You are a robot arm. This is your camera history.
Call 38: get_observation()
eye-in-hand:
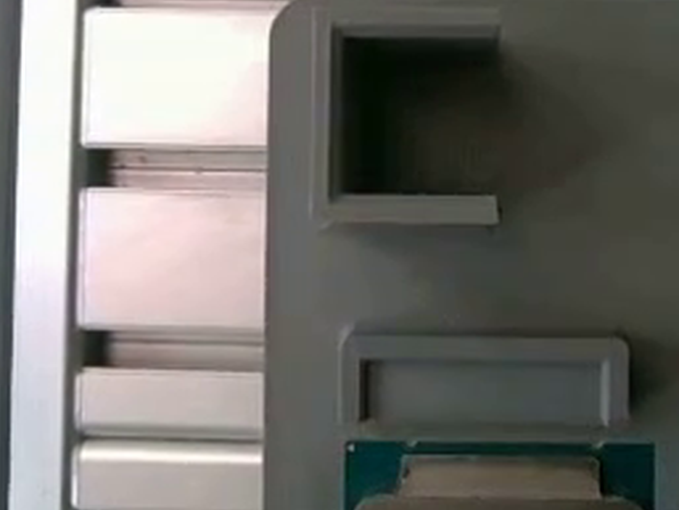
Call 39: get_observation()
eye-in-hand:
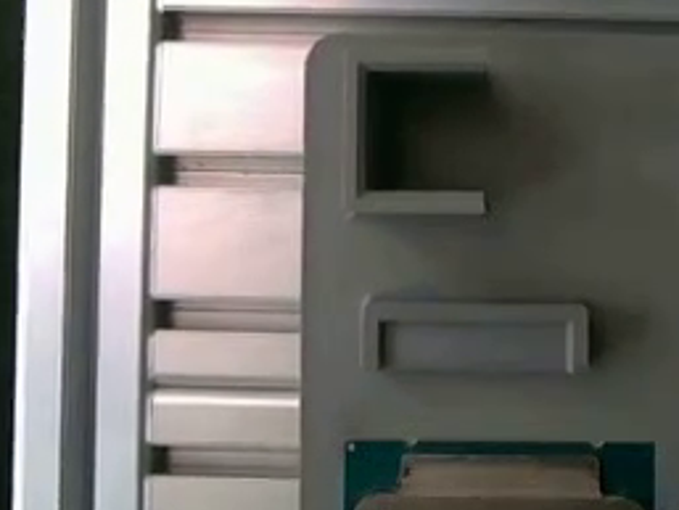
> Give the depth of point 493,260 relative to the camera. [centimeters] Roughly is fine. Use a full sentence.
By my estimate, point 493,260 is 28 cm from the camera.
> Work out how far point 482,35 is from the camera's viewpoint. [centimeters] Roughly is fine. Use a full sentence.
The camera is separated from point 482,35 by 28 cm.
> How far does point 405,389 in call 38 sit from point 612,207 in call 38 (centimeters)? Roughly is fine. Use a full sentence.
In the real scene, point 612,207 in call 38 and point 405,389 in call 38 are separated by 6 cm, point to point.
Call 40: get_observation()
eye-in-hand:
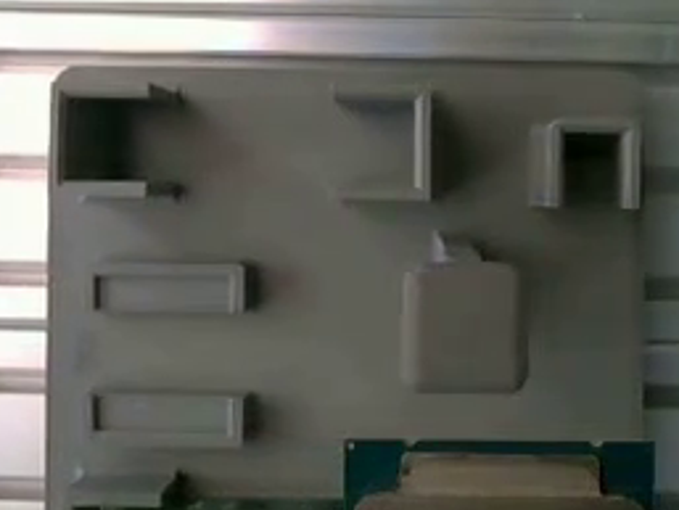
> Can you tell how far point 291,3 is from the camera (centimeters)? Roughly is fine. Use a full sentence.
In camera coordinates, point 291,3 has a depth of 39 cm.
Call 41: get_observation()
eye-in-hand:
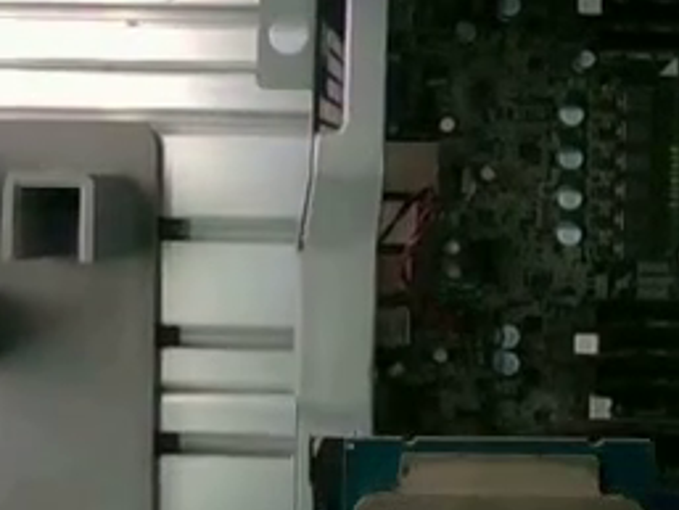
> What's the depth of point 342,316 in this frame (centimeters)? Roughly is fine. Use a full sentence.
Looking through the camera, point 342,316 is about 22 cm away.
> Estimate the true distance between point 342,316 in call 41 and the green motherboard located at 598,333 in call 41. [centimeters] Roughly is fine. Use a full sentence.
Measured in 3D, the distance from point 342,316 in call 41 to the green motherboard located at 598,333 in call 41 is 17 cm.
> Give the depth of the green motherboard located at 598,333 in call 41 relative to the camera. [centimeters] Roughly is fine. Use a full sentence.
By my estimate, the green motherboard located at 598,333 in call 41 is 36 cm from the camera.
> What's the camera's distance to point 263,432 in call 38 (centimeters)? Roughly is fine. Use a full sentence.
The camera sees point 263,432 in call 38 at a depth of 24 cm.
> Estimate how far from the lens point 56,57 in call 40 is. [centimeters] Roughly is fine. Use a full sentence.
Point 56,57 in call 40 is at a depth of 40 cm.
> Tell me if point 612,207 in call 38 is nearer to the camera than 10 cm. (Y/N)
N
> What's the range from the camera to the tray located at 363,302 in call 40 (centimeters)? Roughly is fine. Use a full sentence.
The estimated depth of the tray located at 363,302 in call 40 from the camera is 39 cm.
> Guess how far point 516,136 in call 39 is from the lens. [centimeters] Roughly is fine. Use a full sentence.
The range from the camera to point 516,136 in call 39 is 28 cm.
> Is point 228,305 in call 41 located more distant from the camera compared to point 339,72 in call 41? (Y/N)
Y
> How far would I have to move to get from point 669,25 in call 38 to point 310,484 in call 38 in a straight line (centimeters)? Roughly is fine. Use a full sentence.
Point 310,484 in call 38 lies at a distance from point 669,25 in call 38 of about 12 cm.
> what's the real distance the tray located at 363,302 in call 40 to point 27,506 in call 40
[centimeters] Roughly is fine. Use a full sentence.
The vector from the tray located at 363,302 in call 40 to point 27,506 in call 40 has a length of 15 cm.
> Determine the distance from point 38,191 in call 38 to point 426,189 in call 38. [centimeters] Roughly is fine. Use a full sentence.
The segment joining point 38,191 in call 38 and point 426,189 in call 38 has a length of 9 cm.
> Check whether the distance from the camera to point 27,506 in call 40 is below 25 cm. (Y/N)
N
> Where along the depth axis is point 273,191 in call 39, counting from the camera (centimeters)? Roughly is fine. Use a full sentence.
The z-distance from the camera to point 273,191 in call 39 is 29 cm.
